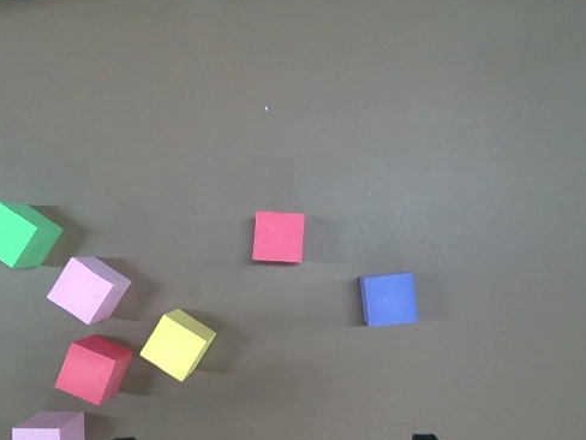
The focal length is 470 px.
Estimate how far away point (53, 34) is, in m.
0.61
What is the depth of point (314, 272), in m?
0.62
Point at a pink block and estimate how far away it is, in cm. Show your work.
Pixel: (89, 290)
Opposite edges: (62, 273), (115, 306)
Span in the image = √((115 - 62)² + (306 - 273)²) = 62 px
Real span ≈ 7.5 cm
Depth = focal length × real span / span in the image = 470 × 7.5 / 62 = 56.9 cm
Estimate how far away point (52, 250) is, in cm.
62.6
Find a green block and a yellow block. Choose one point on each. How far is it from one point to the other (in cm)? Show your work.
Green block: pixel (13, 231), depth ≈ 56.3 cm
Yellow block: pixel (179, 342), depth ≈ 56.7 cm
Gap in the image plane ≈ 24.3 cm
Depth gap = 56.7 - 56.3 = 0.4 cm
Total distance = √(gap in the image plane² + depth gap²) = √(24.3² + 0.4²) = 24.3 cm
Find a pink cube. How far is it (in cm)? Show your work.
Pixel: (96, 363)
Opposite edges: (81, 398), (106, 339)
Span in the image = √((106 - 81)² + (398 - 339)²) = 64 px
Real span ≈ 8.1 cm
Depth = focal length × real span / span in the image = 470 × 8.1 / 64 = 59.5 cm
